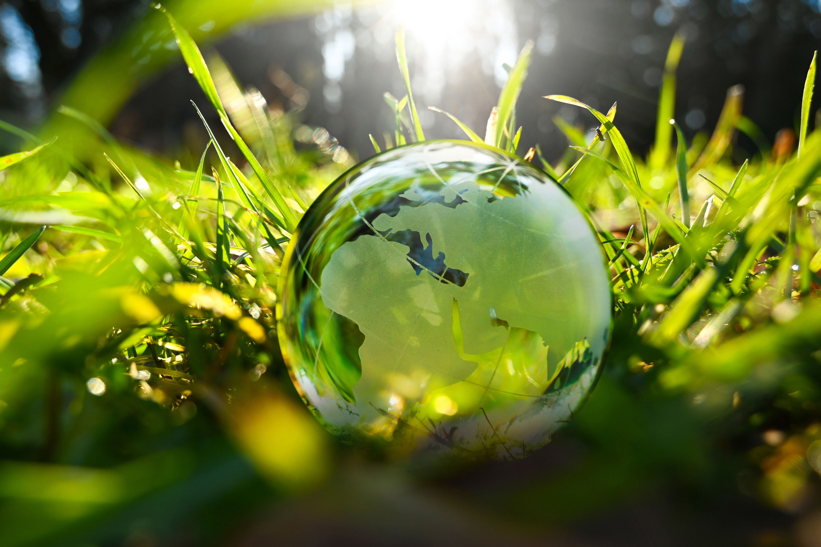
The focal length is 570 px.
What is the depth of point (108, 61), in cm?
10.0
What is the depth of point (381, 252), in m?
0.09
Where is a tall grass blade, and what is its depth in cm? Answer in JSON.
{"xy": [217, 105], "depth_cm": 11.5}
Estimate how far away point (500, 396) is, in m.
0.08
